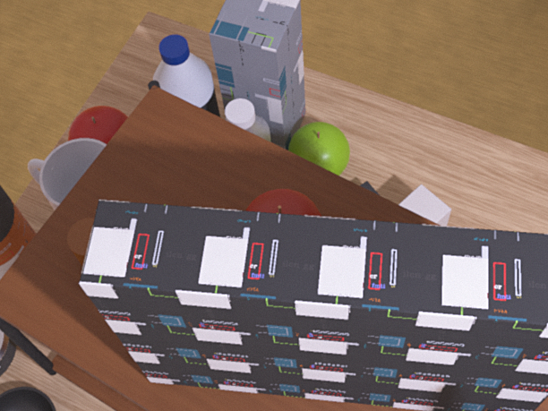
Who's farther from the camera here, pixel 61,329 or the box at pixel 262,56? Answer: The box at pixel 262,56 is the more distant one.
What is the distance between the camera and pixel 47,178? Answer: About 88.3 cm.
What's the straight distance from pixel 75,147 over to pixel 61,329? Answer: I'd say 27.1 cm.
